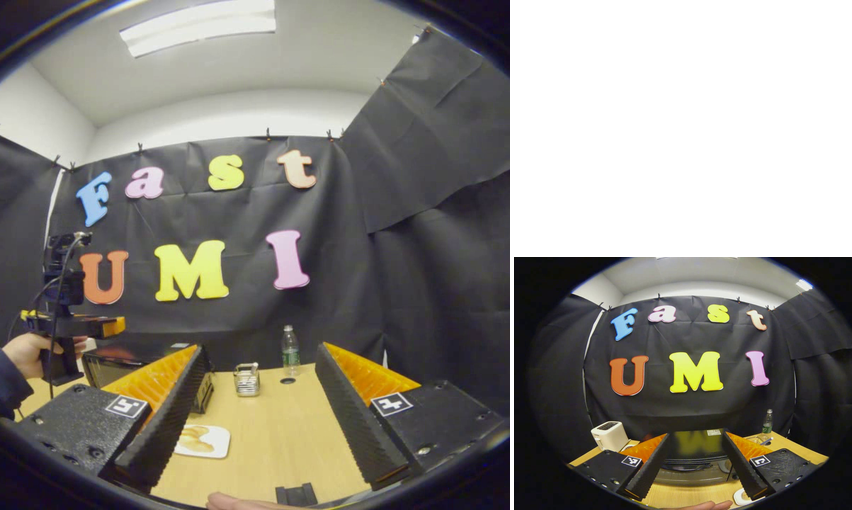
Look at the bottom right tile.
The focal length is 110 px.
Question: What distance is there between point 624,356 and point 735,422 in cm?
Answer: About 89.5 centimeters.

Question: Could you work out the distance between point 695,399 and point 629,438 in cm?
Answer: About 57.8 centimeters.

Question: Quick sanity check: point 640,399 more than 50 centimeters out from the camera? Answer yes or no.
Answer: Yes.

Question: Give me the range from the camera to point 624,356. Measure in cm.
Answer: About 69.7 centimeters.

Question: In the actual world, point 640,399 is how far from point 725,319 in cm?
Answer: About 89.9 centimeters.

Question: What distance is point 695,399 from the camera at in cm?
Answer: About 64.8 centimeters.

